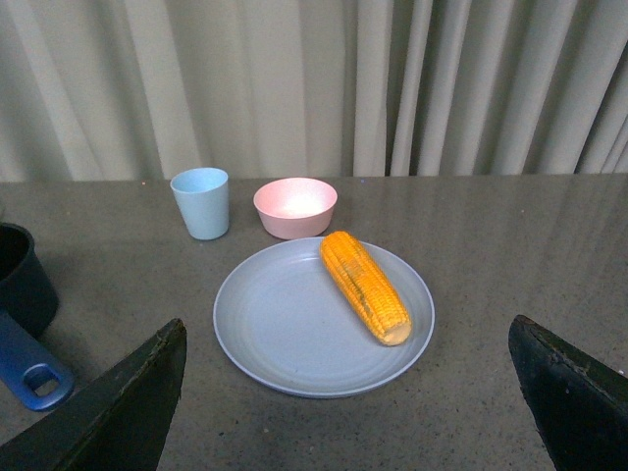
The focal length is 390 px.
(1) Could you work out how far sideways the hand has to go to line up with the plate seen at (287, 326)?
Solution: For the plate seen at (287, 326): 3.7cm to the left.
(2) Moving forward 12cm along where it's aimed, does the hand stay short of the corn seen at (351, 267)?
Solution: yes
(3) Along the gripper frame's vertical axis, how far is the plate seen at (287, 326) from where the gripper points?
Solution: The gripper's vertical error to the plate seen at (287, 326), expressed in its own frame, is 21.4cm down.
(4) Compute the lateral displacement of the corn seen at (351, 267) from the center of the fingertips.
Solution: Roughly 3.1cm to the right for the corn seen at (351, 267).
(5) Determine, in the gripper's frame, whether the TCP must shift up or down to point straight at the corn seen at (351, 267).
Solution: For pointing at the corn seen at (351, 267), the required vertical shift in gripper coordinates is down.
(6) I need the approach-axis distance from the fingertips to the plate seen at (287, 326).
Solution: Roughly 23.4cm.
